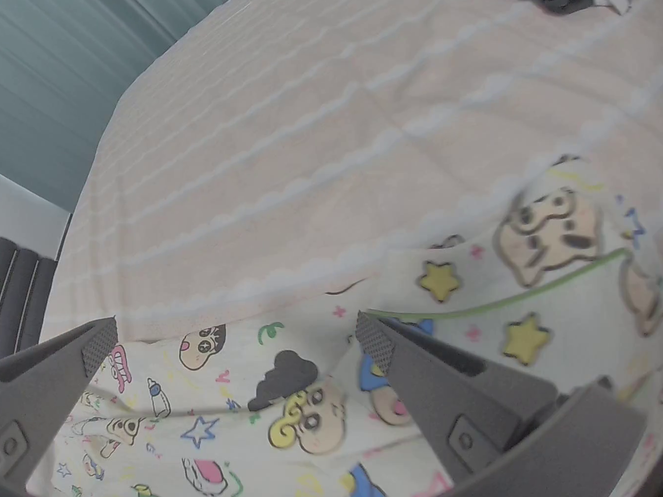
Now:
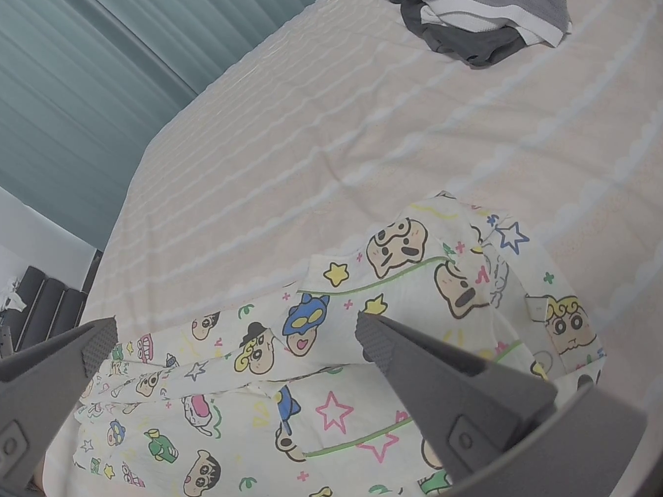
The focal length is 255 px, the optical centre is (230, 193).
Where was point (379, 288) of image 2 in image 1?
[527, 303]
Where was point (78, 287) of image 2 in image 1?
[53, 256]
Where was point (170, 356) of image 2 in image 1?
[153, 383]
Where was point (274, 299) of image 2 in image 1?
[318, 316]
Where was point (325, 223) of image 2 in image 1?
[388, 190]
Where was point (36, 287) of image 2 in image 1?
[7, 259]
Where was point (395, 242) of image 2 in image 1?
[552, 228]
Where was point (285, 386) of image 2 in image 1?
[359, 463]
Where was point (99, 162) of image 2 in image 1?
[68, 119]
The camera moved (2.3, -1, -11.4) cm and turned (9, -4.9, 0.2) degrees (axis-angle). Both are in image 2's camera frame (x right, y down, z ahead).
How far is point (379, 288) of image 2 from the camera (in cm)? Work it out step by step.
In image 1: (527, 303)
Lens distortion: too large to triangulate
Depth by eye ≈ 15.5 cm
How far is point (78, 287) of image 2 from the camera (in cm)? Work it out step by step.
In image 1: (53, 256)
Lens distortion: too large to triangulate
Depth by eye ≈ 188.4 cm
